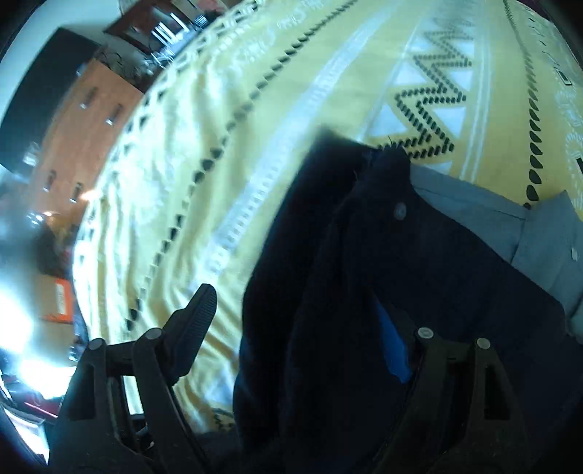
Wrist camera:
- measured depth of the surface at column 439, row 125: 14 cm
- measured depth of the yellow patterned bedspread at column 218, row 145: 24 cm
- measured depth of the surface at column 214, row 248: 21 cm
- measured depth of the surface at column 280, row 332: 15 cm
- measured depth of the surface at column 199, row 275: 21 cm
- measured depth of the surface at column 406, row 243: 13 cm
